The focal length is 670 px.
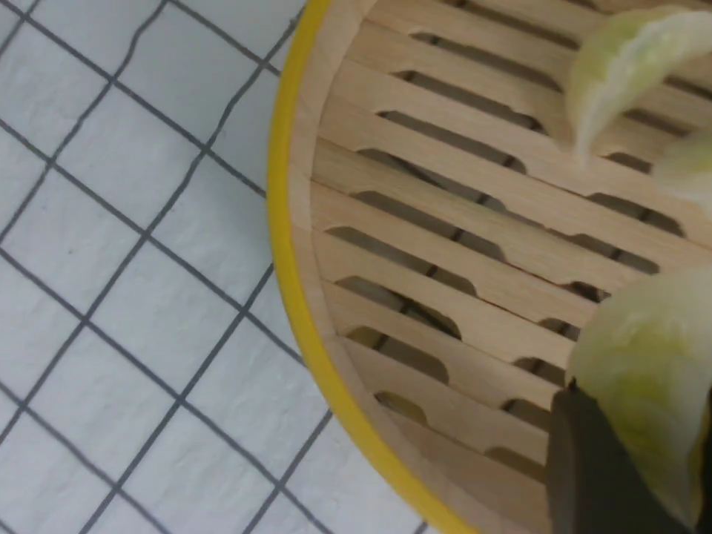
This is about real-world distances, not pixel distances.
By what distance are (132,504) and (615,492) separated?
0.691ft

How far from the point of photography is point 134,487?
25.0cm

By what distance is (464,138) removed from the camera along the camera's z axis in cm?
21.8

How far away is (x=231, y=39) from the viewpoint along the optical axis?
26.2 centimetres

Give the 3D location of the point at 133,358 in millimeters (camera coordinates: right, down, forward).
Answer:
(-83, 34, 255)

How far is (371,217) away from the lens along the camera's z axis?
0.721 ft

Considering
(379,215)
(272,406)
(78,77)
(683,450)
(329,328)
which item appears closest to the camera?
(683,450)

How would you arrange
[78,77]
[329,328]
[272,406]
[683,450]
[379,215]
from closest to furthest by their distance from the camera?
[683,450] < [329,328] < [379,215] < [272,406] < [78,77]

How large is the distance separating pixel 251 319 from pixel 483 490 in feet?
0.34

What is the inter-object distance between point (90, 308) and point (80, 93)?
0.278 feet

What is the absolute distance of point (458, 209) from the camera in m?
0.21

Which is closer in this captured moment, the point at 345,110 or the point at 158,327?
the point at 345,110

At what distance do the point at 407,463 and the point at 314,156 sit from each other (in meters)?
0.10

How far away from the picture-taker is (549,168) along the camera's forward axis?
21.0cm

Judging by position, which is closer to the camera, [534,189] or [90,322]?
[534,189]

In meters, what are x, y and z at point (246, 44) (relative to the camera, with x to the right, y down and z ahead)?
(-0.042, -0.085, 0.261)

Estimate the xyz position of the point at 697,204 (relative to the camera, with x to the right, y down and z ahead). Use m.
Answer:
(0.100, -0.018, 0.194)

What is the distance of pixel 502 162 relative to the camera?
0.21 meters

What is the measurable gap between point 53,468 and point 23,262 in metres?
0.08

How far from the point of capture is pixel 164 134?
0.861ft

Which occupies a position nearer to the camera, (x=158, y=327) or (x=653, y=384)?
(x=653, y=384)

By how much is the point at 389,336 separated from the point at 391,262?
24 mm

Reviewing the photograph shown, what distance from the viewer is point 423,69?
0.725 ft
